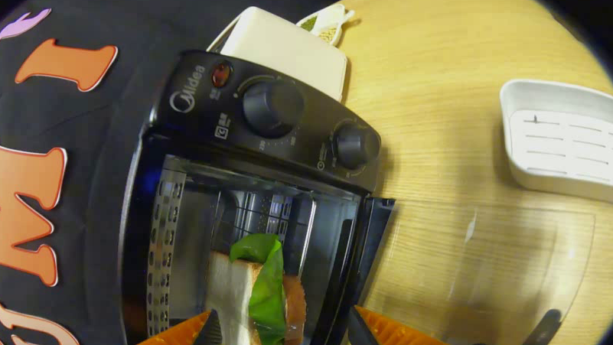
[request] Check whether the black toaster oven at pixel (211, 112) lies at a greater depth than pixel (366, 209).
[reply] No.
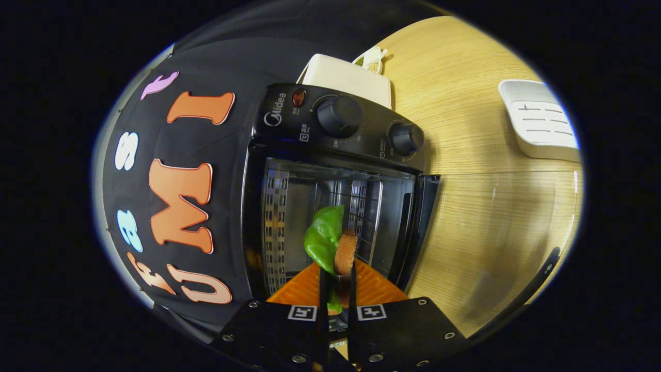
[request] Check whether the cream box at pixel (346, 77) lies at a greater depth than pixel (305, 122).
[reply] Yes.
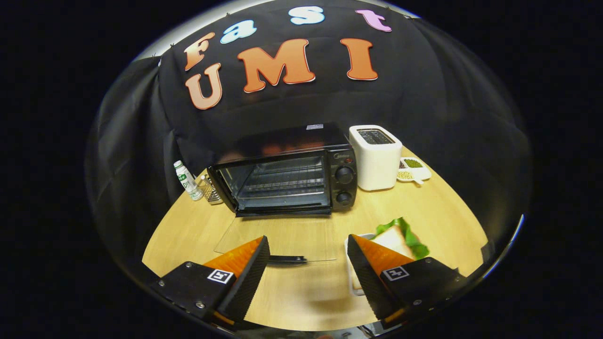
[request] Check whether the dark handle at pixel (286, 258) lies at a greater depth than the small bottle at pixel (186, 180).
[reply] No.
